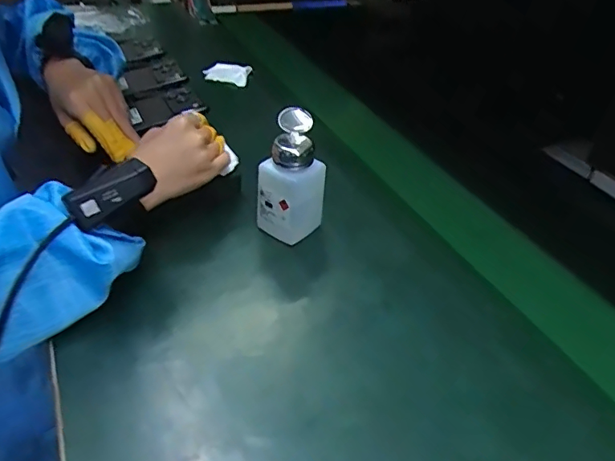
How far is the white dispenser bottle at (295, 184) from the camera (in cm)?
51.3
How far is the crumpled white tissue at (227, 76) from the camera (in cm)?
83.9
